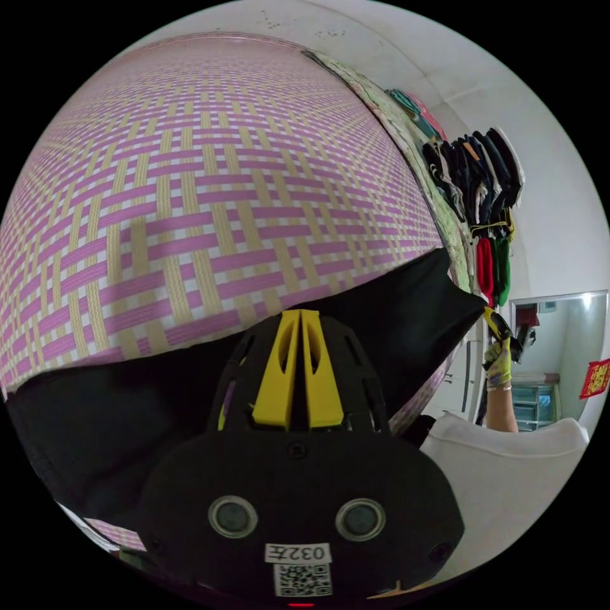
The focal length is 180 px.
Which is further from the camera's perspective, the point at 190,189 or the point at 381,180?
the point at 381,180

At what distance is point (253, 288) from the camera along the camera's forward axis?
0.195m

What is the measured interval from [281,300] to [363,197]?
0.295m

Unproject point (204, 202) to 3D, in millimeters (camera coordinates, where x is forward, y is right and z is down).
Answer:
(172, -122, -130)

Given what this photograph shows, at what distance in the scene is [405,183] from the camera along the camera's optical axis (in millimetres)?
484

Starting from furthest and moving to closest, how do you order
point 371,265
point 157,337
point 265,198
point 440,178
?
1. point 440,178
2. point 371,265
3. point 265,198
4. point 157,337

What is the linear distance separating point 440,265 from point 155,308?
0.685 meters

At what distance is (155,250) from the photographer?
0.143 m

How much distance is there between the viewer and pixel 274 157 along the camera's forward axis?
0.226 m

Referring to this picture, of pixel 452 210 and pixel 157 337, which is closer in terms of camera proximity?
pixel 157 337

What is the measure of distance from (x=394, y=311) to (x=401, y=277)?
0.081 metres

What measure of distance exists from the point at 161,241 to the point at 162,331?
95mm

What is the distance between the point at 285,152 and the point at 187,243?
0.234 m

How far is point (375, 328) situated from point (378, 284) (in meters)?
0.077

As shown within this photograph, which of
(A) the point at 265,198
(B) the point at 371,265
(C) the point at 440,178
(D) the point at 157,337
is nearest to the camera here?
(D) the point at 157,337

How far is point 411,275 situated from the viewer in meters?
0.362

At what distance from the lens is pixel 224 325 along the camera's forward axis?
176 mm

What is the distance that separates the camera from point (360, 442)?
4.8 cm

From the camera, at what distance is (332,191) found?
0.910 ft

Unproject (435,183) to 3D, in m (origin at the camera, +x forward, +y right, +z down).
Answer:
(0.578, 0.616, -0.603)

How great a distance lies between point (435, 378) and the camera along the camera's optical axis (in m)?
0.431

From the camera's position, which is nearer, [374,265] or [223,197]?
[223,197]

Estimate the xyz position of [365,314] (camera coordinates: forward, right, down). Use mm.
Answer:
(271, 93, 6)
